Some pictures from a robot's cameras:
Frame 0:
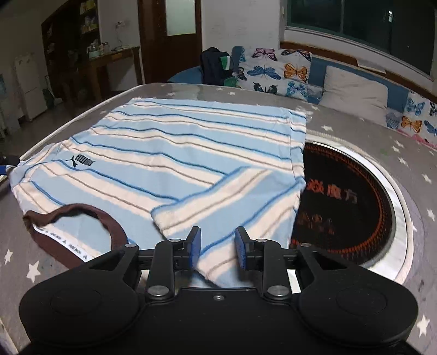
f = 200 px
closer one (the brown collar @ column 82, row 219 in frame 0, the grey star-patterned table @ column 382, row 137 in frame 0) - the brown collar
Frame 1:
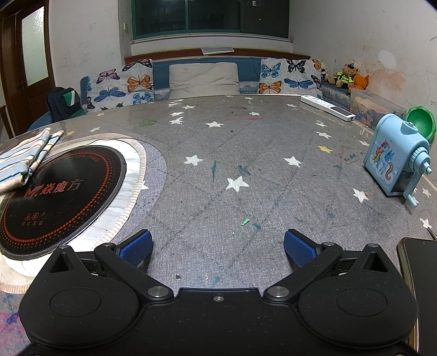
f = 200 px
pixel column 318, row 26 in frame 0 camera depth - 66.8 inches
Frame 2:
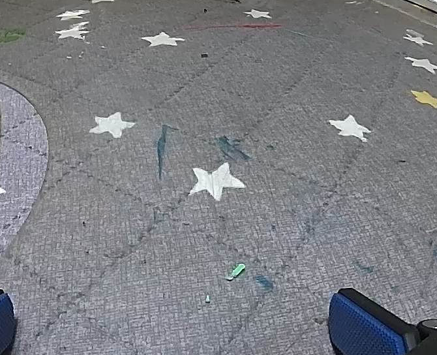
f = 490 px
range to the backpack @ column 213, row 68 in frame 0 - 49.8 inches
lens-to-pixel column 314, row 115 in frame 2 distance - 10.2 inches
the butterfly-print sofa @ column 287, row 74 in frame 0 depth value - 57.1 inches
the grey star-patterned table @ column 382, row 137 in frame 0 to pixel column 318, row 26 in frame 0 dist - 92.2 inches
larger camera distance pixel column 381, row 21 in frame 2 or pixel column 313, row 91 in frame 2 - pixel column 381, row 21 in frame 2
